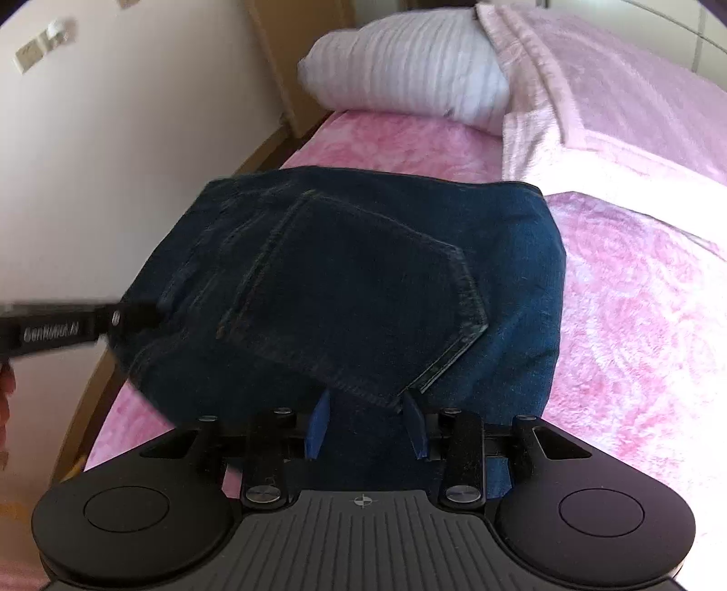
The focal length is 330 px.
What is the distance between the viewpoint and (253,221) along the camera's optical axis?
0.228m

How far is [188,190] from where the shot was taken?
113.7cm

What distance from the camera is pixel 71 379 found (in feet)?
2.871

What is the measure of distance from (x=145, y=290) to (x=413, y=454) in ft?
0.729

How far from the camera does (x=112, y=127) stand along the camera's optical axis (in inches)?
29.34

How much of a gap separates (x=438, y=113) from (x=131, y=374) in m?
0.523

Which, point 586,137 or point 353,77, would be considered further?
point 353,77

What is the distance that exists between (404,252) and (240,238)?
4.43 inches

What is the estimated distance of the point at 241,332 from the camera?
18.7 cm

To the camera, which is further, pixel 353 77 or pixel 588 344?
pixel 353 77

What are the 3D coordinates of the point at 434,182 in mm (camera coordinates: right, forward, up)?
(57, 242, 104)

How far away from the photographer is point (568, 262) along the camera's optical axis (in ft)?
1.086

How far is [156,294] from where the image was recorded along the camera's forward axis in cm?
22.0

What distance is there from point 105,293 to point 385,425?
1.217 metres

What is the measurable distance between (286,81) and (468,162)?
4.012ft

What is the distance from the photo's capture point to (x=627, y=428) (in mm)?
231

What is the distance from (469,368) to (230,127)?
141.8 centimetres

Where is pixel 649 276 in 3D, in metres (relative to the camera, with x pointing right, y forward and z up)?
(0.353, 0.300, 0.051)

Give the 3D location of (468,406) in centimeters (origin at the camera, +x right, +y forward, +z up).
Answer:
(5.6, 16.6, -4.6)

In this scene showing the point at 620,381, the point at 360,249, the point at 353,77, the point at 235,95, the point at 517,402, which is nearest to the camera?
the point at 517,402

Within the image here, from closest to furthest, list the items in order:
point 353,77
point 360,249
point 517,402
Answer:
point 517,402 < point 360,249 < point 353,77

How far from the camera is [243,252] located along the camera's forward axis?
21.3cm

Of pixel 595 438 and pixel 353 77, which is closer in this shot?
pixel 595 438
